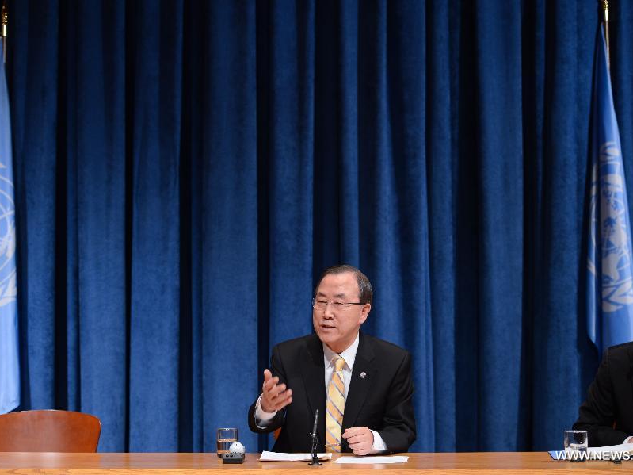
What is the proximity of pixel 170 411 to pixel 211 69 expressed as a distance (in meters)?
1.82

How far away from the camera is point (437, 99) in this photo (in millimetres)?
9381

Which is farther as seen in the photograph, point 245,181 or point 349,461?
point 245,181

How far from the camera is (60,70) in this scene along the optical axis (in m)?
9.53

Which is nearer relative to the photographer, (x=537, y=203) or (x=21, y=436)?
(x=21, y=436)

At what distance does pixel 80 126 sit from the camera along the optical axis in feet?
30.1

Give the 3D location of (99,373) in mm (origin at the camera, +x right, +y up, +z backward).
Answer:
(-1123, -705, -8995)

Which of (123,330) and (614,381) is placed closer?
(614,381)

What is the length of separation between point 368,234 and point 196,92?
1225 millimetres

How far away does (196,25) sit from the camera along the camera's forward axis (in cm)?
953

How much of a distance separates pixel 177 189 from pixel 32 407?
137 cm

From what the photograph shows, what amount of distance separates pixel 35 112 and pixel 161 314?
1.27 meters

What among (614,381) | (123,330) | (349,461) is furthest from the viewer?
(123,330)

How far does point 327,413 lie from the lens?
647cm

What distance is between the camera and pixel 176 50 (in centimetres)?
924

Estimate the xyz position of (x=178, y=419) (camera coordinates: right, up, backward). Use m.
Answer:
(-0.75, -0.98, -9.40)

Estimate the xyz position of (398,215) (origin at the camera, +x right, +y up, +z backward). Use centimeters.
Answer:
(44, 12, -934)

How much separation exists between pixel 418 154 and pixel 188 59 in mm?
1386

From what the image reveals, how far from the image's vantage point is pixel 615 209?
9.06 meters

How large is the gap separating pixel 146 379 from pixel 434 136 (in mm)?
2017

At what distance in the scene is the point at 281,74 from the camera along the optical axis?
30.4 ft

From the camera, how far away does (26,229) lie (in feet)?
30.3

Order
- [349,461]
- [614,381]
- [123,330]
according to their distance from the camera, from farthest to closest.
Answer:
[123,330]
[614,381]
[349,461]
